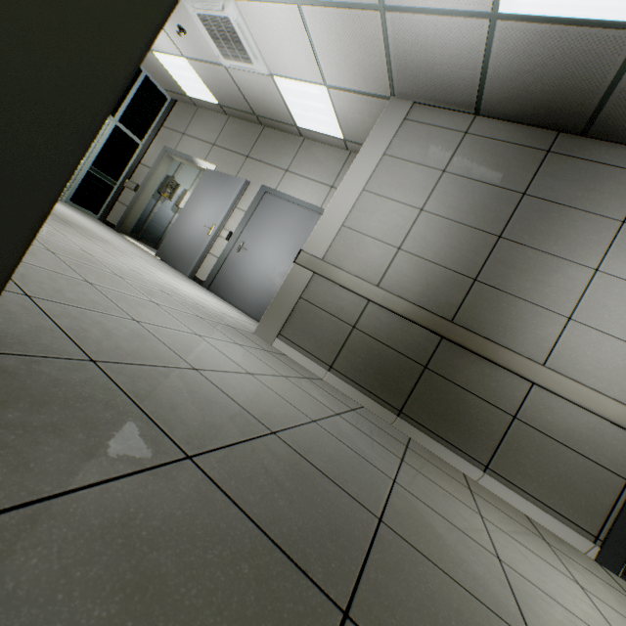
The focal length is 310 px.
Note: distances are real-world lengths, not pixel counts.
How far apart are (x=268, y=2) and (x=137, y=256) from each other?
3.52 meters

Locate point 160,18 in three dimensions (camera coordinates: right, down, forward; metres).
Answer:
(-0.22, -0.42, 0.45)

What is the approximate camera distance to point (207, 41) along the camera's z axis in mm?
4609

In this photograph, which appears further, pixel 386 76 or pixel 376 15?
pixel 386 76

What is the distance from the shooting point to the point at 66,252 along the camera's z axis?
2.30 metres

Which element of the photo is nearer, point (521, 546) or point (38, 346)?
point (38, 346)

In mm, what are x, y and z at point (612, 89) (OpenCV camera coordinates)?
(2411, -1798, 2518)

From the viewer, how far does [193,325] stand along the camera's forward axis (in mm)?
2355

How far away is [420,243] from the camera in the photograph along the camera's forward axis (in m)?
3.30

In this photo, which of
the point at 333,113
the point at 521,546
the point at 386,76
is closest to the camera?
the point at 521,546

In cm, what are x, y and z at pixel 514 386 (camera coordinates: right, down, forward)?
(176, 65, 274)

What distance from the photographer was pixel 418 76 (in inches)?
131

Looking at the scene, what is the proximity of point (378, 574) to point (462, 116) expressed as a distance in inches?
164

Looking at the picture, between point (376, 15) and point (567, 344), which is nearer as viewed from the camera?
point (567, 344)

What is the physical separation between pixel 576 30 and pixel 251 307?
15.3 ft

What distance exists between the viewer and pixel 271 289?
525cm

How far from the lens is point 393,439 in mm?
2438

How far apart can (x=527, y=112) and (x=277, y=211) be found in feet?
12.2

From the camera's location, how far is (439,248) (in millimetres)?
3223

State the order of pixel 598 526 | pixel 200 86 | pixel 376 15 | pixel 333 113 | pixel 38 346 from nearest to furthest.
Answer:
pixel 38 346, pixel 598 526, pixel 376 15, pixel 333 113, pixel 200 86

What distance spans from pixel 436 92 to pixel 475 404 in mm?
3261

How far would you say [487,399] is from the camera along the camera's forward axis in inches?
110

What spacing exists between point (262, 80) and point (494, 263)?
4.40 meters
